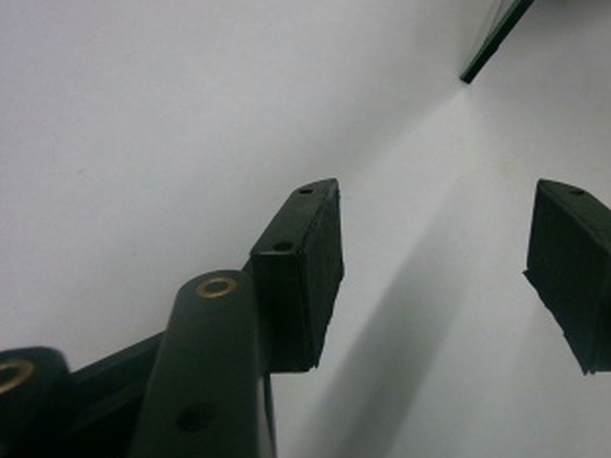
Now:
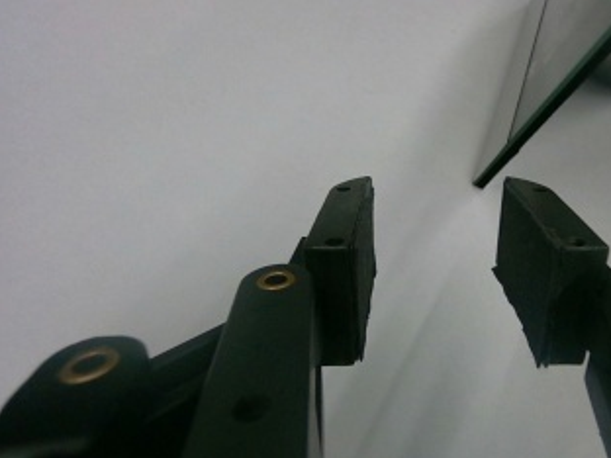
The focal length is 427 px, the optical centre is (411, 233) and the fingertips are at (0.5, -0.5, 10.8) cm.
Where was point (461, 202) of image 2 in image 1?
[446, 91]
